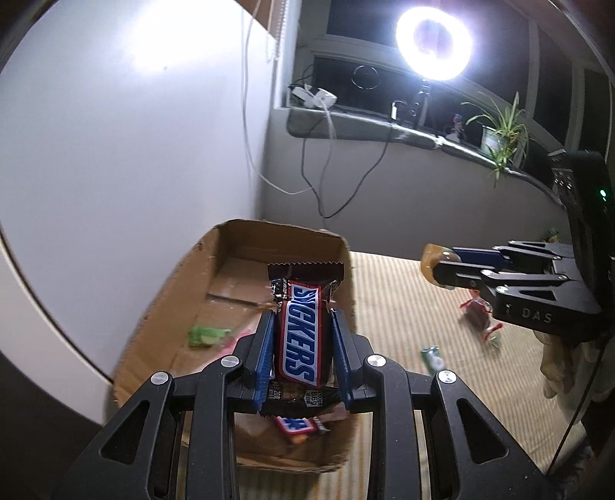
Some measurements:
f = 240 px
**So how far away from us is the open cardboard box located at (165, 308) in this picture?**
7.6 in

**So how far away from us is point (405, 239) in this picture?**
28.5 in

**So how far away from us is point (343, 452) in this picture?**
4.2 in

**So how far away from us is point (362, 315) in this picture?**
11.0 in

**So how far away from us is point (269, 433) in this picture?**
5.1 in

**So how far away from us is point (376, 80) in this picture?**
41.5 in

